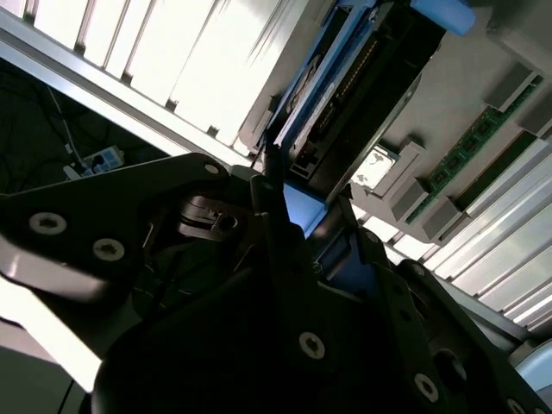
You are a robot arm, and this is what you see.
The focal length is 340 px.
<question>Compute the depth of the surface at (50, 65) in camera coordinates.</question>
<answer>approx. 10.7 in</answer>
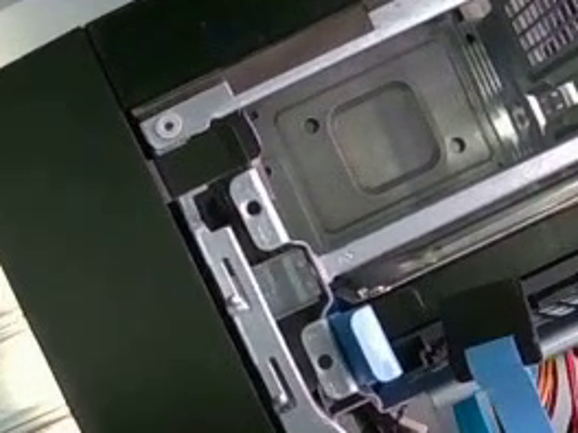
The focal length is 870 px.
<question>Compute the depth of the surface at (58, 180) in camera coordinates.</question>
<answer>approx. 6.7 in</answer>
